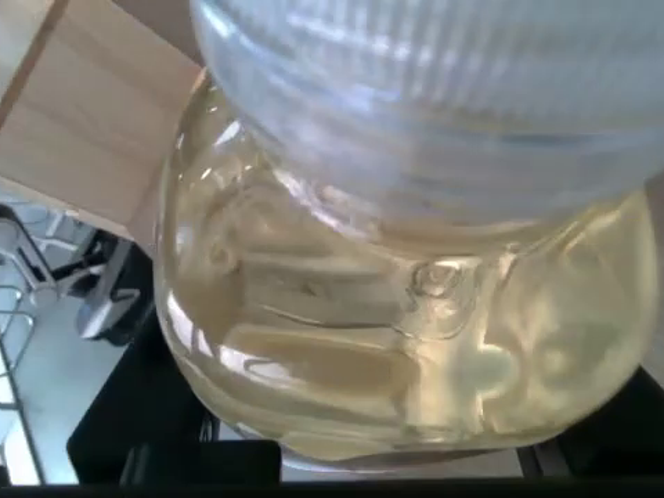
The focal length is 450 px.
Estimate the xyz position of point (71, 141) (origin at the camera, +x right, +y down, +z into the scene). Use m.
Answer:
(-0.423, -0.174, 0.705)

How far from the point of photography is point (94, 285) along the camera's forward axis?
1874 mm

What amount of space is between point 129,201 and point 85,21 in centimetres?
29.3

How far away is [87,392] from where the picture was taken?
2018 mm

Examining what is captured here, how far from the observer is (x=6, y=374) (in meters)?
2.569

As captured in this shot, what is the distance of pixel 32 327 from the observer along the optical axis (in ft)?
8.707

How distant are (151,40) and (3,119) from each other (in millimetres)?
256

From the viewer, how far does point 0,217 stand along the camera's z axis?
1.537 m

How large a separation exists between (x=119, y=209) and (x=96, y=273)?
1257 mm

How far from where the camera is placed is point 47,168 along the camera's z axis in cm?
69.9

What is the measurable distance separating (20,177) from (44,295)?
4.294 ft

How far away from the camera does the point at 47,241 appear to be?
2.448 m

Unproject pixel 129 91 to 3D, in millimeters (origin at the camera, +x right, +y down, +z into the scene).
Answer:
(-337, -262, 728)

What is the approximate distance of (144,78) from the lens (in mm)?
734

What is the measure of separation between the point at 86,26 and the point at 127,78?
0.091 metres

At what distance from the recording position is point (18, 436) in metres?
2.271

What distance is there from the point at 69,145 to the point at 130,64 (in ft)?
0.544

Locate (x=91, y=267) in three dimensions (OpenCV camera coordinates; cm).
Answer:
(-103.2, 8.0, 188.1)
